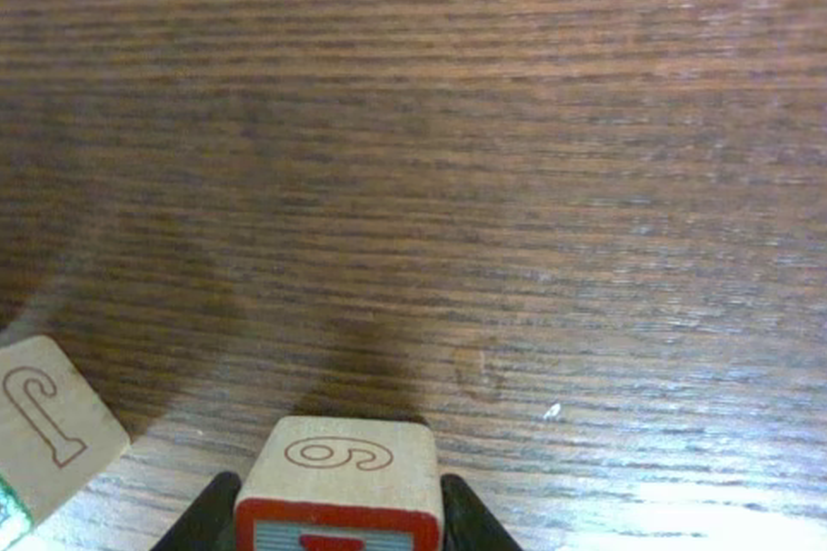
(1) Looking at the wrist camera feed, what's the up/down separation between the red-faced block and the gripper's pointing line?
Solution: 1.5 cm up
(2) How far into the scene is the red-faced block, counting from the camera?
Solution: 7.6 cm
